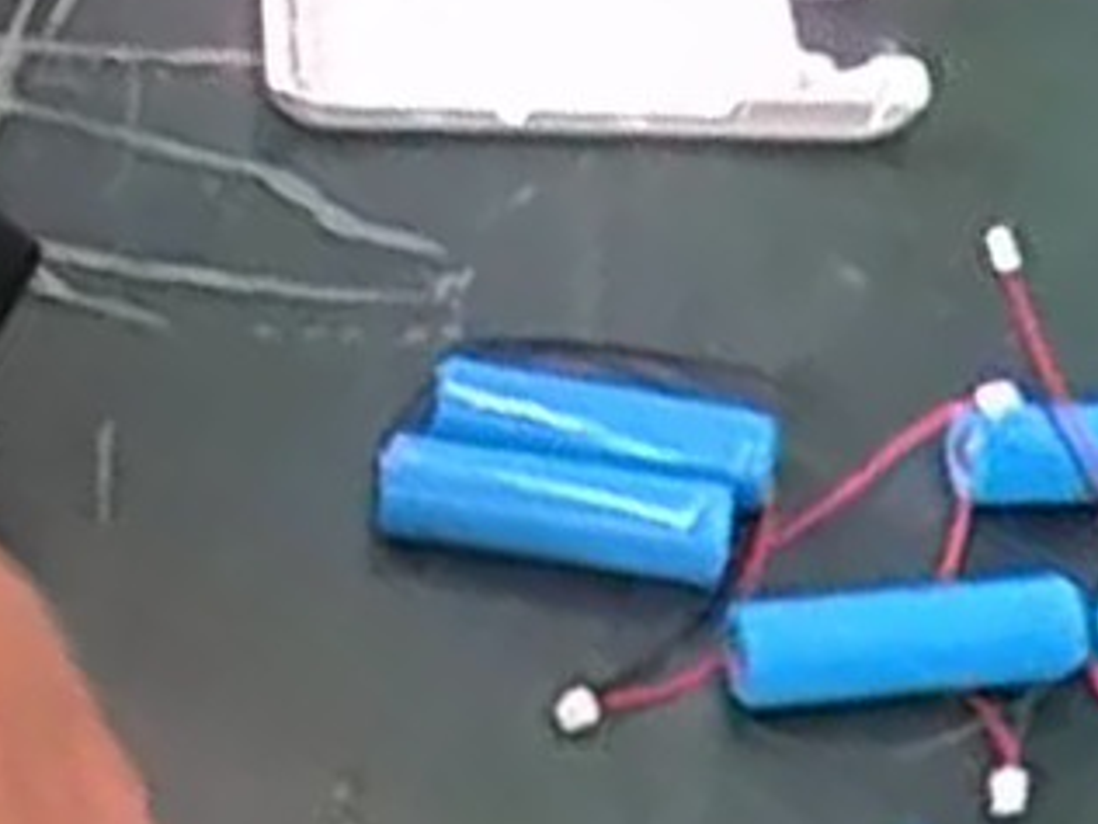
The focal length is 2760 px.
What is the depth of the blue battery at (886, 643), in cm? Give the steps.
Endpoints: (725, 659), (1089, 626)
Actual span ≈ 5.1 cm
Span in pixels = √((1089 - 725)² + (659 - 626)²) = 365 px
Depth = focal length · actual span / span in pixels = 2760 · 5.1 / 365 = 38.6 cm
